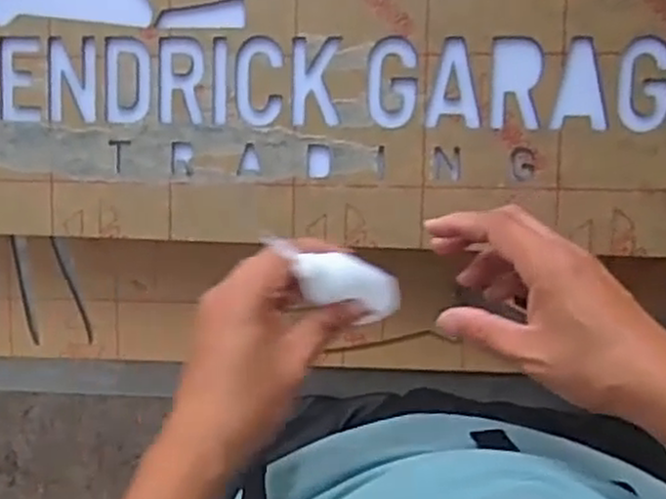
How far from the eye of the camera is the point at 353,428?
57.8 centimetres

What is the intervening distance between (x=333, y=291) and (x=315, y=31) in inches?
8.83

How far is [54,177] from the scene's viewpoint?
0.605 m

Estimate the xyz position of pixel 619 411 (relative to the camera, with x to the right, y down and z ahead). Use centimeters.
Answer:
(15.0, 8.5, 41.5)

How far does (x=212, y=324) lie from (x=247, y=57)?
24.4 cm

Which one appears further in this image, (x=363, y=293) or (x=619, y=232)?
(x=619, y=232)

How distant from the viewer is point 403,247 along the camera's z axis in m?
0.590

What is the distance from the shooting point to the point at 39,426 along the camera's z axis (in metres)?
1.481

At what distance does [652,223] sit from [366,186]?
212mm

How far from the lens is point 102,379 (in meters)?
0.692

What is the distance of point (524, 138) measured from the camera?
1.905 feet

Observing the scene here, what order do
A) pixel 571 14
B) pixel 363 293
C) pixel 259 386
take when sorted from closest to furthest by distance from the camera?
1. pixel 259 386
2. pixel 363 293
3. pixel 571 14

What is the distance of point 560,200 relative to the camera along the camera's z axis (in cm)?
58.3

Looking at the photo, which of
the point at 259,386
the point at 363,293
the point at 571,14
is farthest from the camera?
the point at 571,14

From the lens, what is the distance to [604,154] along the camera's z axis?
0.579 meters

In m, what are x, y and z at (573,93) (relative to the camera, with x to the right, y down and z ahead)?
(0.177, -0.116, 0.576)

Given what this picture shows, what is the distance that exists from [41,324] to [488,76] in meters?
0.436

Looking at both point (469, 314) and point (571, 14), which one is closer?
point (469, 314)

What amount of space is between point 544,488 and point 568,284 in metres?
0.108

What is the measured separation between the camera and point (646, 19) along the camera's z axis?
1.849 ft

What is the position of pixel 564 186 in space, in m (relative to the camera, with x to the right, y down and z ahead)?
(0.172, -0.048, 0.582)

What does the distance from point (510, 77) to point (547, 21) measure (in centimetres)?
4.7
